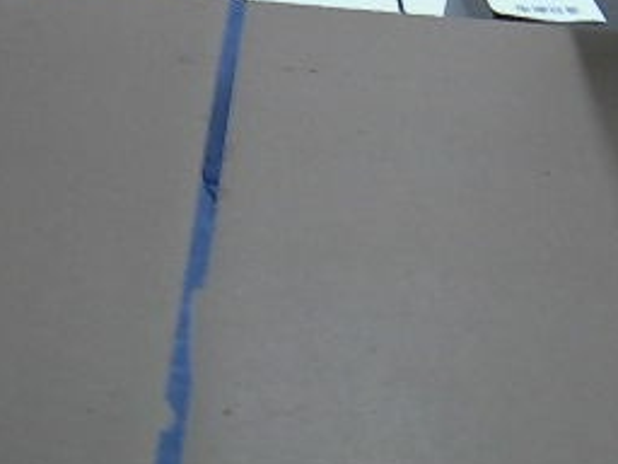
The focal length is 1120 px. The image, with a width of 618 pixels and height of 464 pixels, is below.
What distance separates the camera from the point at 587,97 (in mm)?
648

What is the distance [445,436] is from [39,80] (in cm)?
29.5

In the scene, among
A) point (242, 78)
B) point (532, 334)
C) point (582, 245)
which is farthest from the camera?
point (242, 78)

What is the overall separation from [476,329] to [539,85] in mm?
210

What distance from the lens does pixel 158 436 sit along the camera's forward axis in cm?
42.5

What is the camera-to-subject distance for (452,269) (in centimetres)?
52.3

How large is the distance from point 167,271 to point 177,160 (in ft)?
0.27

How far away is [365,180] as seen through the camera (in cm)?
56.6

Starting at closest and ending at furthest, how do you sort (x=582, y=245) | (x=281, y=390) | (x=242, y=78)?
1. (x=281, y=390)
2. (x=582, y=245)
3. (x=242, y=78)

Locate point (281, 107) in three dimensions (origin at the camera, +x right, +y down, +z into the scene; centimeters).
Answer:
(-1.5, -6.5, 60.5)

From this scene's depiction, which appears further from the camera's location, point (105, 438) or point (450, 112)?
point (450, 112)

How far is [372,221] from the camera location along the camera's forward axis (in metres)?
0.54

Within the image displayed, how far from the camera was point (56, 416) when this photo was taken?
0.42 m

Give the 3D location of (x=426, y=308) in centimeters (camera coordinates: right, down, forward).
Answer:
(5.2, 3.4, 50.0)

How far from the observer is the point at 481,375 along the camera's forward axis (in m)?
0.47

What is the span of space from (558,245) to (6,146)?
27.3 centimetres

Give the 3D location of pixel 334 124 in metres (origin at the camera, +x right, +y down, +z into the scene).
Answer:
(0.013, -0.056, 0.599)

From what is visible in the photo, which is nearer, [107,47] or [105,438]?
[105,438]

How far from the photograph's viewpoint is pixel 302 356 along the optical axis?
0.47 metres

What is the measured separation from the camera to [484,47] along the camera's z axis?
678 millimetres

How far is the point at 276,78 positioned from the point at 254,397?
233 millimetres

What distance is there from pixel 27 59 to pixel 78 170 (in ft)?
0.33
